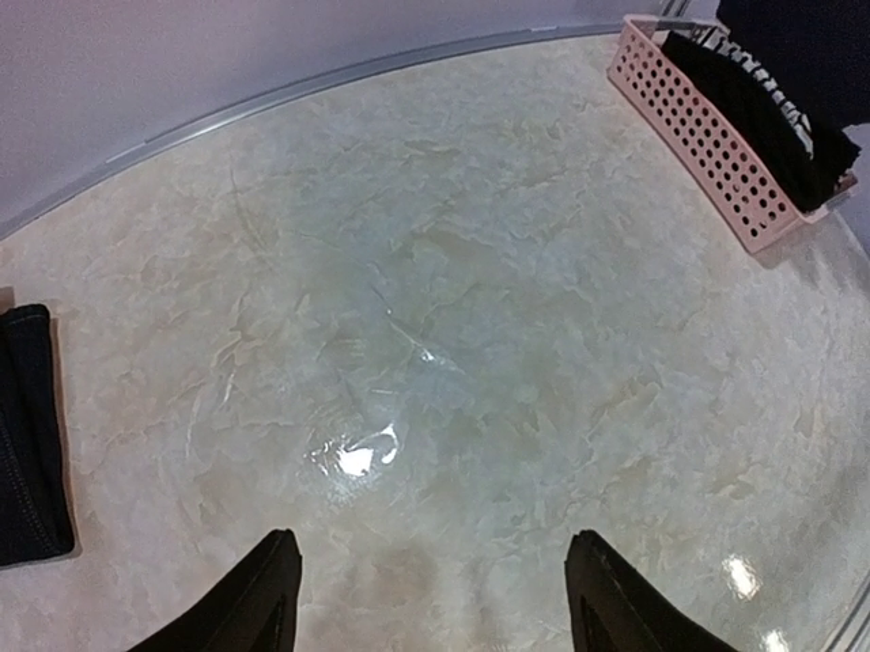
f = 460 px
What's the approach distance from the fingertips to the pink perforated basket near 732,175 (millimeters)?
About 333 millimeters.
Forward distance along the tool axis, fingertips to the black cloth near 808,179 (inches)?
Close to 10.4 inches.
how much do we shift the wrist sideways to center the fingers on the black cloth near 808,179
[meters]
0.330 meters to the right or so.
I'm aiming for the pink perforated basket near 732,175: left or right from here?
Right, I think.
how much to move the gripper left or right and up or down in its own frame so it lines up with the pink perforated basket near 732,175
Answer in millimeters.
Move 290 millimeters to the right and 58 millimeters up.
